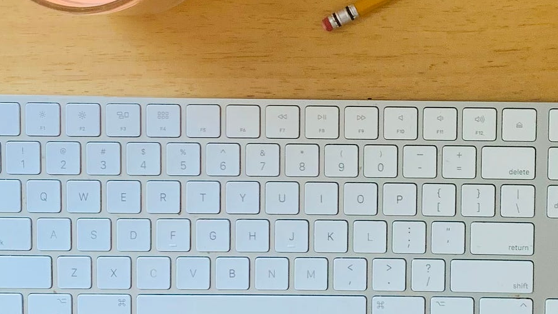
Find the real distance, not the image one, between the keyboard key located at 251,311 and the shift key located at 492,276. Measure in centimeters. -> They're about 11.7 cm apart.
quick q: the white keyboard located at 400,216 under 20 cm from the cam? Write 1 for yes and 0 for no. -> 0
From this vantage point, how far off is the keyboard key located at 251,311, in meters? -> It's 0.422 m away.
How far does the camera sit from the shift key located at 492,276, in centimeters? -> Looks like 42.1 cm.
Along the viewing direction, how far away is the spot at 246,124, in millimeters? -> It's about 419 mm away.
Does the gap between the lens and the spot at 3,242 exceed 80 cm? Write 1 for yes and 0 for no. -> 0
